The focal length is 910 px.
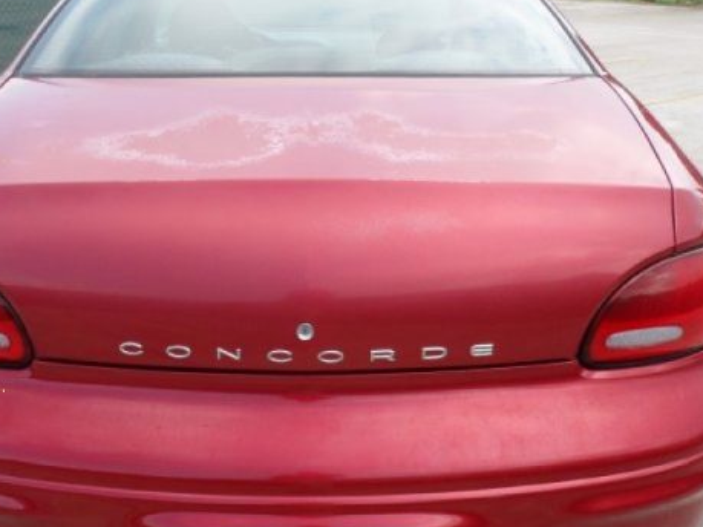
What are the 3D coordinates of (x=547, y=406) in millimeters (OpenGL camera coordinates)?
(317, -233, -1485)

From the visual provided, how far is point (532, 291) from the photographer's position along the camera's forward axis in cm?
146

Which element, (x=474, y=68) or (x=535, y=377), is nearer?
(x=535, y=377)

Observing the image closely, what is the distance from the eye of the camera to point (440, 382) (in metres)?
1.47

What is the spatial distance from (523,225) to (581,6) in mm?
20959

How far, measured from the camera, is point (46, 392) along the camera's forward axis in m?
1.46

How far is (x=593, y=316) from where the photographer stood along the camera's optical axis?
1.50 meters

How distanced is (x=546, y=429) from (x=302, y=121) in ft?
2.35

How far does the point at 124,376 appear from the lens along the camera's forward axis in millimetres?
1457

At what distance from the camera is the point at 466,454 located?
143cm

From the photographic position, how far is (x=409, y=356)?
1.45 m

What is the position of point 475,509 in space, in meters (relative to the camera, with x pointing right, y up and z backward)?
(0.20, -0.39, -1.44)

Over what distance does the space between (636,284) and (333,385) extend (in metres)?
0.53

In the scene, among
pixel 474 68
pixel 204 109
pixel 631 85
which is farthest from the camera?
pixel 631 85

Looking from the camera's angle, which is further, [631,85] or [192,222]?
[631,85]

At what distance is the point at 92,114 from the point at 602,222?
39.2 inches

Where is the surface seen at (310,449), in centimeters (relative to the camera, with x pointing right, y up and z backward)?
(-6, -29, -141)

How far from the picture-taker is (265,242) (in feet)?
4.66

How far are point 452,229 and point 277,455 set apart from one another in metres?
0.45

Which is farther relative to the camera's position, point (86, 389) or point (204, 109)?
point (204, 109)

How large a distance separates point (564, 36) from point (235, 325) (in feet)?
4.65

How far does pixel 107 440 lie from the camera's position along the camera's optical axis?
4.66ft

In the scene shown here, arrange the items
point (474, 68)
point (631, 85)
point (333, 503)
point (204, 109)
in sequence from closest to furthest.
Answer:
point (333, 503), point (204, 109), point (474, 68), point (631, 85)
